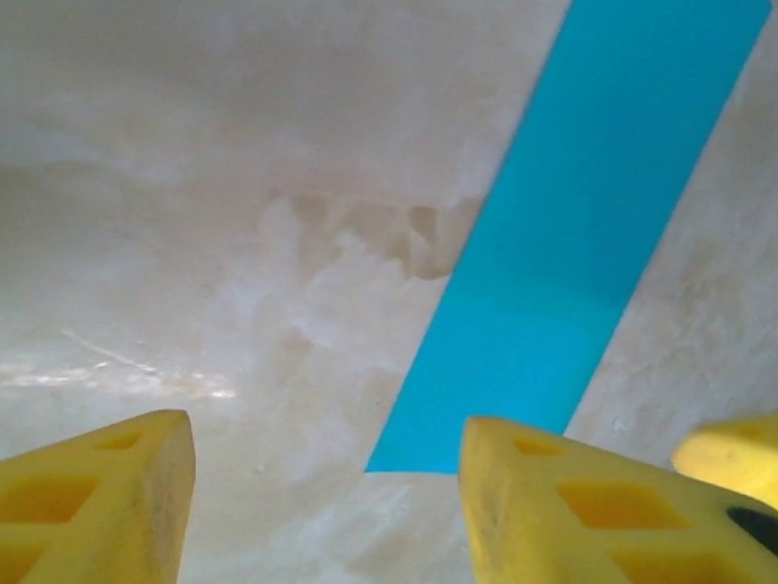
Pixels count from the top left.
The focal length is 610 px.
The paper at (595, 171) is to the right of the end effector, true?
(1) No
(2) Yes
2
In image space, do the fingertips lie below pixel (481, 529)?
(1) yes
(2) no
2
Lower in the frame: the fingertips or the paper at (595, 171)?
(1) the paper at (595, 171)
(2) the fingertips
2
